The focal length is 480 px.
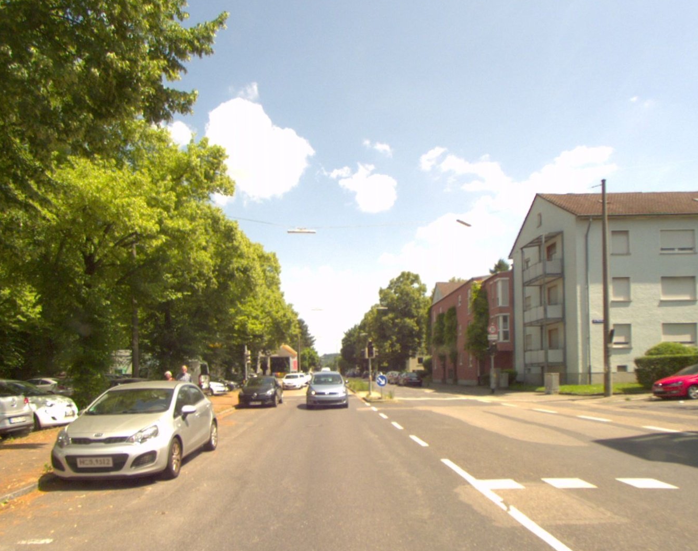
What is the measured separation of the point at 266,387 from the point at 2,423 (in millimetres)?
12375

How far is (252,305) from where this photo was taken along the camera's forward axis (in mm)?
31456

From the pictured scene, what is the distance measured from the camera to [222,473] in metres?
7.36

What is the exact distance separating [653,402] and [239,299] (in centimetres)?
2095

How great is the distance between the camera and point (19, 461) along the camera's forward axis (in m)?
7.99

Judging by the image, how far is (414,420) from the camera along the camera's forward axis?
14.5 meters

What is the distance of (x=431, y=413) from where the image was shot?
54.8 ft

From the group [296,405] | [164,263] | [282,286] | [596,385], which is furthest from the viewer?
[282,286]

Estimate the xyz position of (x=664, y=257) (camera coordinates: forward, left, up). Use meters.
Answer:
(29.91, -18.38, 0.78)

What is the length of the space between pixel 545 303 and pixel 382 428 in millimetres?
21058

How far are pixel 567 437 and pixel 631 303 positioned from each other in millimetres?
21832

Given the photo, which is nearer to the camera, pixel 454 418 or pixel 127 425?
pixel 127 425

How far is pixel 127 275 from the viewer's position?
17561 millimetres

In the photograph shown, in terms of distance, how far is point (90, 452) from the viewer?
5.79 meters

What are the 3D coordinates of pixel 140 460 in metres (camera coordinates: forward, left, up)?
(5.85, 2.79, -2.44)

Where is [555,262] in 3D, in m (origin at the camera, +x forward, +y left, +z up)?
(30.94, -12.62, 0.52)

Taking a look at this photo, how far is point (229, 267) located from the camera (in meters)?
23.9

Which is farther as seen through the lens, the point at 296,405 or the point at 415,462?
the point at 296,405

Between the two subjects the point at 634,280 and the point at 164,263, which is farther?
the point at 634,280

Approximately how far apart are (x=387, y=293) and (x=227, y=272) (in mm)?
52102

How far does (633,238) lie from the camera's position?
30080mm

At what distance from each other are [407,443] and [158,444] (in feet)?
18.4

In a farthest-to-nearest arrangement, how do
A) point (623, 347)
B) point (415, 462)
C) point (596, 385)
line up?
1. point (623, 347)
2. point (596, 385)
3. point (415, 462)
